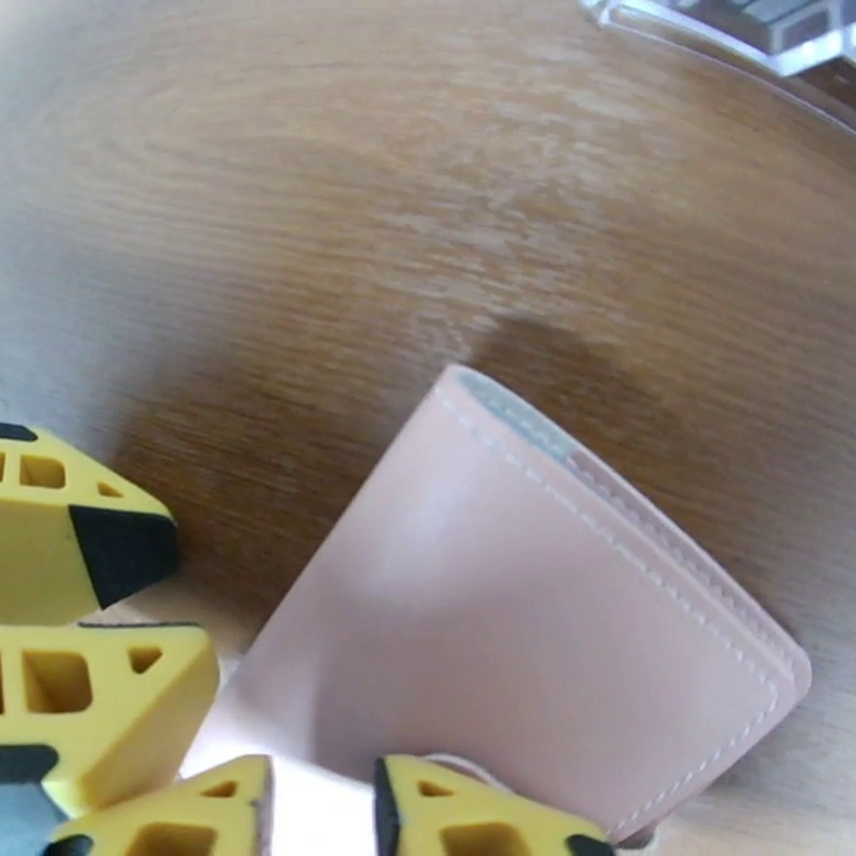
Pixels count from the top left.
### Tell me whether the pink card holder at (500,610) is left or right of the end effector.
right

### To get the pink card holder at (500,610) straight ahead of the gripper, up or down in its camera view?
up

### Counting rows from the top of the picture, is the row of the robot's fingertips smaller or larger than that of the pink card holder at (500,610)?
larger

